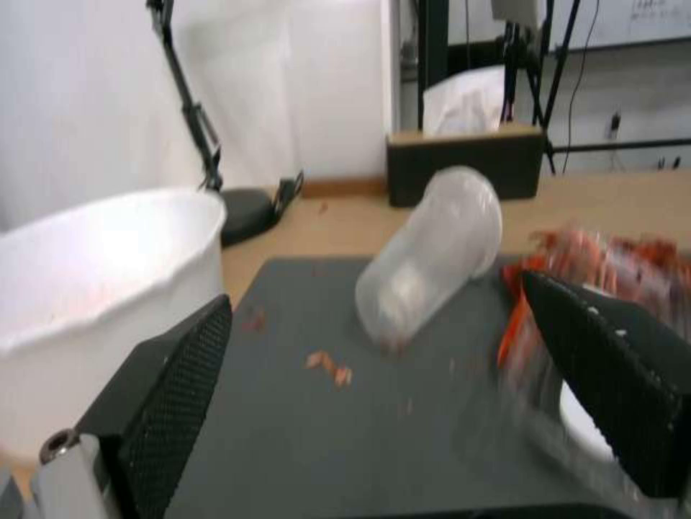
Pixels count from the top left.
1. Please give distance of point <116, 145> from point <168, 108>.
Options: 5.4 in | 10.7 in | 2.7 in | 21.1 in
5.4 in
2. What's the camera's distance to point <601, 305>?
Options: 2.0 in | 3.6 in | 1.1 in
3.6 in
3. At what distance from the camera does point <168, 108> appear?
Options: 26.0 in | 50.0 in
26.0 in
